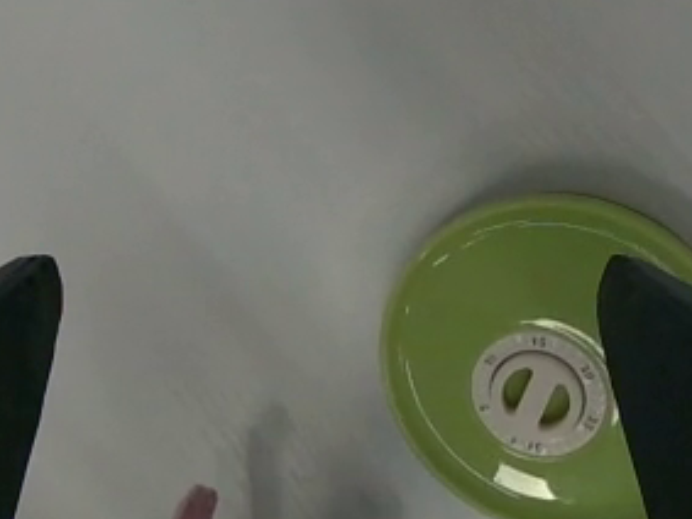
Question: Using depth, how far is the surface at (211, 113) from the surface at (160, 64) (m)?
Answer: about 0.026 meters

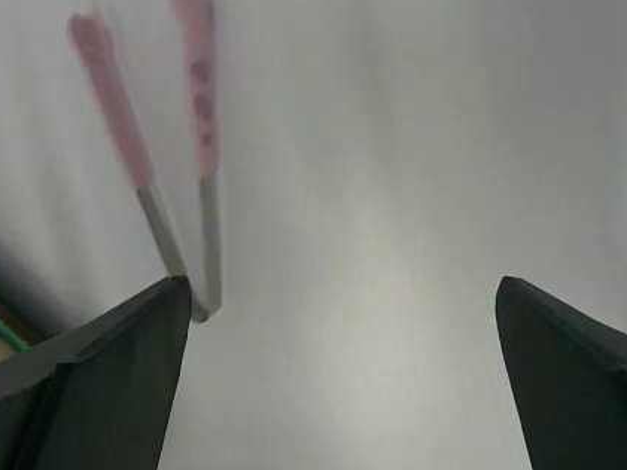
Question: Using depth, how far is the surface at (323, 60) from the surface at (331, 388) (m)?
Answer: about 0.178 meters

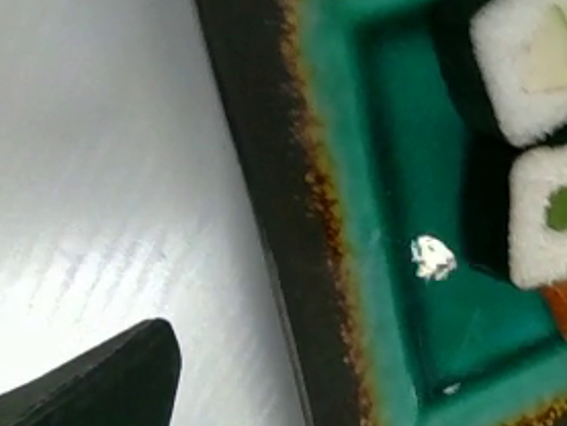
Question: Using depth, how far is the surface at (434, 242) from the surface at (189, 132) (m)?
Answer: about 0.077 meters

